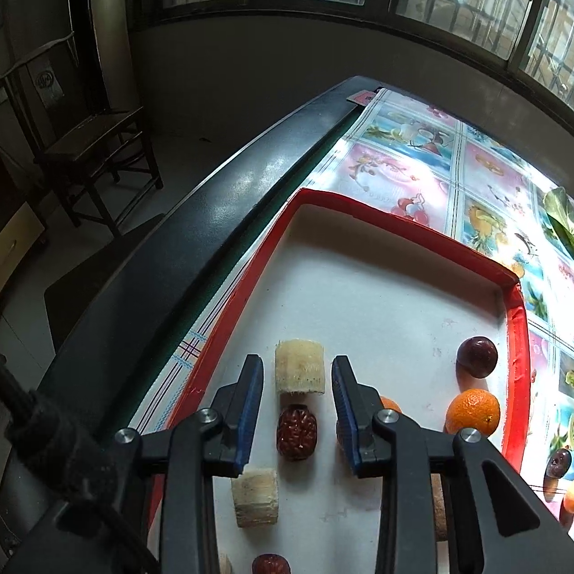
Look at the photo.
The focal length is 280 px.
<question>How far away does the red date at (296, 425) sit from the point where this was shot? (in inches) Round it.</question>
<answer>~5 inches</answer>
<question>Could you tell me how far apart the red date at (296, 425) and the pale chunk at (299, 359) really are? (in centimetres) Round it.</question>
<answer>~3 centimetres</answer>
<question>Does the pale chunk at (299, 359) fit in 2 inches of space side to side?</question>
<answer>Yes</answer>
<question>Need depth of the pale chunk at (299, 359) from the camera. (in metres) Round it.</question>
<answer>~0.14 metres</answer>
